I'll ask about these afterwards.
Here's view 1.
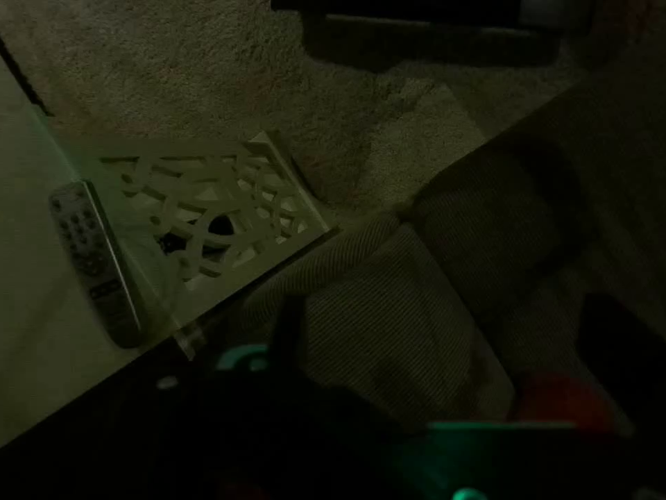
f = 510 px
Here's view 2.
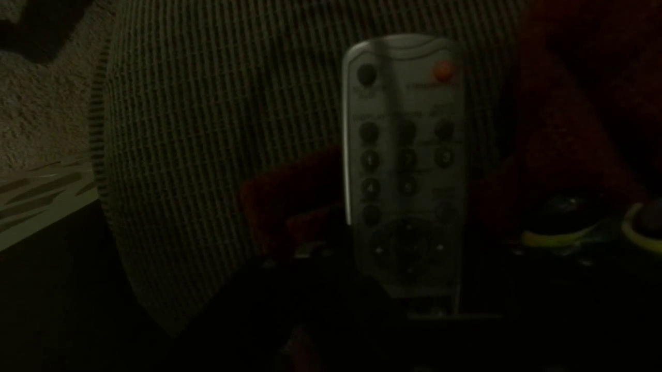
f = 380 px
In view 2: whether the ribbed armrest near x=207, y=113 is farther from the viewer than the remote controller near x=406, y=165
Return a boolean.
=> true
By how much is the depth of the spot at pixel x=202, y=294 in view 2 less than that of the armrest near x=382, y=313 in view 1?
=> 38.8 centimeters
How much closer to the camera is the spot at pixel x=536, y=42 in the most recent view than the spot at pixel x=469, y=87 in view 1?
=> 92.5 centimeters
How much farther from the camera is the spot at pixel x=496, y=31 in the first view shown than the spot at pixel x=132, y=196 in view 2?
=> 82.9 centimeters
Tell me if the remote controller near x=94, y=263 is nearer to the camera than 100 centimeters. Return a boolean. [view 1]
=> true
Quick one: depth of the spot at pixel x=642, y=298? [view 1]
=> 70.7 centimeters
